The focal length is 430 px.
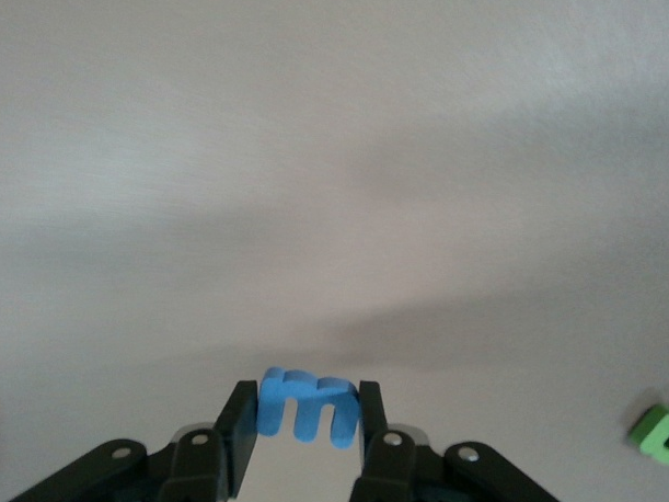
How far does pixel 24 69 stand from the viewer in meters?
0.19

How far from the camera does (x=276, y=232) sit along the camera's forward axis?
19.5 cm

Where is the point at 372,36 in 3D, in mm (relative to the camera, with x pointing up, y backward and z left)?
(88, -175, -16)

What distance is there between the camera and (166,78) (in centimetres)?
18.4

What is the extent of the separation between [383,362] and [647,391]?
12.7cm

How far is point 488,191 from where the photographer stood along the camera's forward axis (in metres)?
0.18

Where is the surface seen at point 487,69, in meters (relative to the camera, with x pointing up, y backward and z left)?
(0.074, -0.175, -0.063)

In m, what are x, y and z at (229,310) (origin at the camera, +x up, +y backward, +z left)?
(-0.029, -0.205, 0.051)

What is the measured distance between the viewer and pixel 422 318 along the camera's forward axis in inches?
7.86

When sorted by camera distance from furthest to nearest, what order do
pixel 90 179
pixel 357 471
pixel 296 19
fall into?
pixel 357 471 → pixel 90 179 → pixel 296 19

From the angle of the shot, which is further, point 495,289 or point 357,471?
point 357,471

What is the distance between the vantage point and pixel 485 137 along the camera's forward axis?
0.593ft

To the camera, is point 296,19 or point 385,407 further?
point 385,407

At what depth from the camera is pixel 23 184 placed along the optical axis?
0.650ft

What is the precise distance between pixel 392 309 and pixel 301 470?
102 millimetres

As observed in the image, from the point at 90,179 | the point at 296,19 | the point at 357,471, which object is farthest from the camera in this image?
the point at 357,471

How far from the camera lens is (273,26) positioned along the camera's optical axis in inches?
6.95

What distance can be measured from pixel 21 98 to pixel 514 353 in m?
0.26

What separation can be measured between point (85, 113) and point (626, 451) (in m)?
0.30

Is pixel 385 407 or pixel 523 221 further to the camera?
pixel 385 407

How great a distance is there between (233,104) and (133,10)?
0.184 feet

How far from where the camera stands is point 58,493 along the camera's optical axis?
9.1cm

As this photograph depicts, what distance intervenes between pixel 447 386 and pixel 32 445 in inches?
8.91
